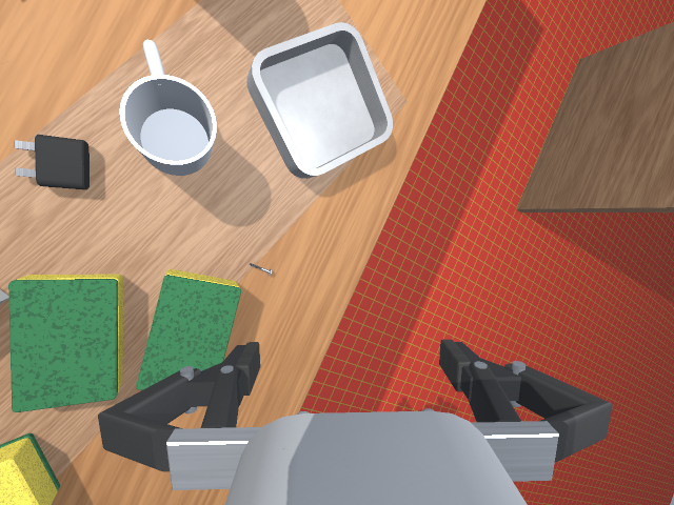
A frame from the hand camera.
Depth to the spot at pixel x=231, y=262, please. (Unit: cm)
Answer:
About 34.9 cm from the camera.
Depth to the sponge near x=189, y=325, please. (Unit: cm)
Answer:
About 30.2 cm from the camera.
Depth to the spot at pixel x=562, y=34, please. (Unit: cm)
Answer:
About 160.0 cm from the camera.
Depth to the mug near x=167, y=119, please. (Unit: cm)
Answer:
About 30.7 cm from the camera.
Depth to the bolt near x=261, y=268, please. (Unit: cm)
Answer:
About 35.9 cm from the camera.
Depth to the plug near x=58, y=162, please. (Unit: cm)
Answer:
About 26.7 cm from the camera.
